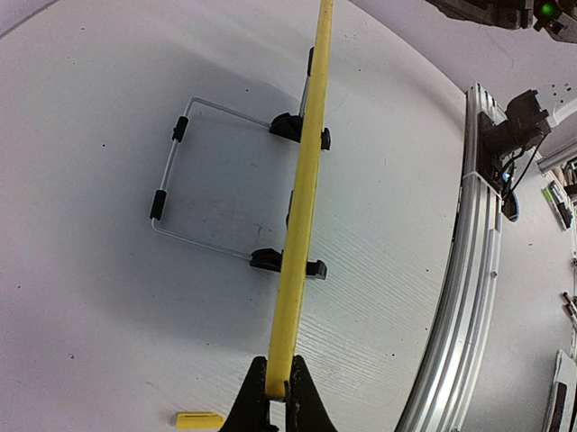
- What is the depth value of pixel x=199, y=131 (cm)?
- approx. 31.9cm
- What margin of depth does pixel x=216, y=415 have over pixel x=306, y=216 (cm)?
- approx. 14.4cm
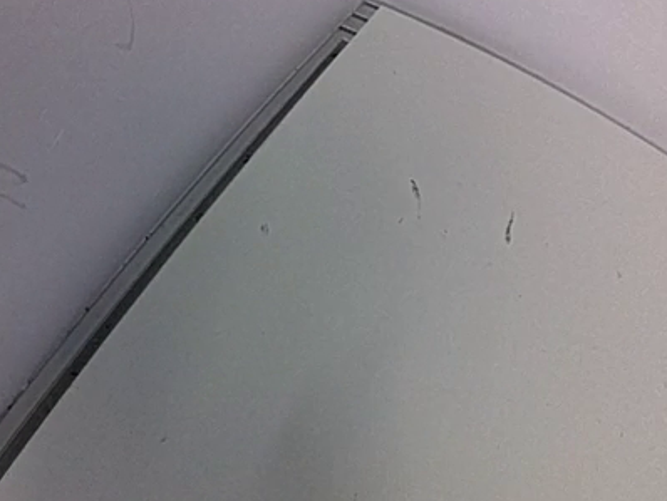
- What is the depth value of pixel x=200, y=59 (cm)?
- approx. 24.8cm
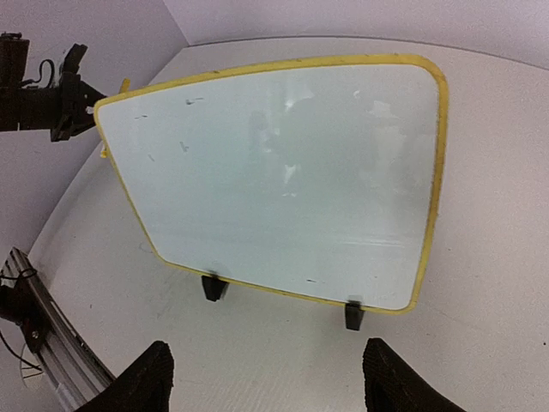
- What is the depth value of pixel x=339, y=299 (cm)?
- approx. 26.1cm
